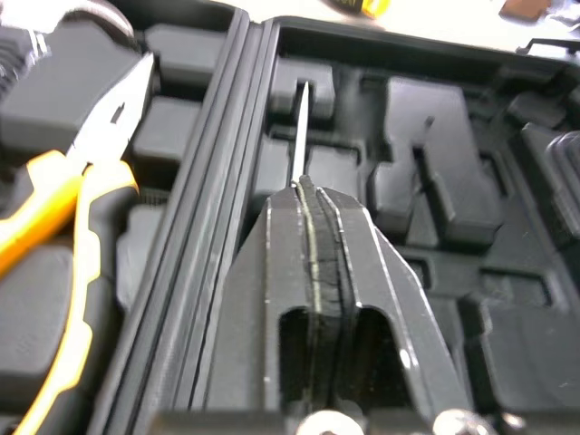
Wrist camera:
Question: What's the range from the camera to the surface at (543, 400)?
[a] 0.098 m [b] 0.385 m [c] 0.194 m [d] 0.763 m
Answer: a

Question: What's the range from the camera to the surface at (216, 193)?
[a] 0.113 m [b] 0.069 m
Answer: a

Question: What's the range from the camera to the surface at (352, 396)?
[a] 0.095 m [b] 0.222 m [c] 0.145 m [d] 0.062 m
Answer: d

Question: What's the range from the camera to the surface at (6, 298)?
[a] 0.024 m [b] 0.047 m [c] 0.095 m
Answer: c

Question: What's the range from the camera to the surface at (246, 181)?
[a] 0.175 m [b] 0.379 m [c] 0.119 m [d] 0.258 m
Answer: c

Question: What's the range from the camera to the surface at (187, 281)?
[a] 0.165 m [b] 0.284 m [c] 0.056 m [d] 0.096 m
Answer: d

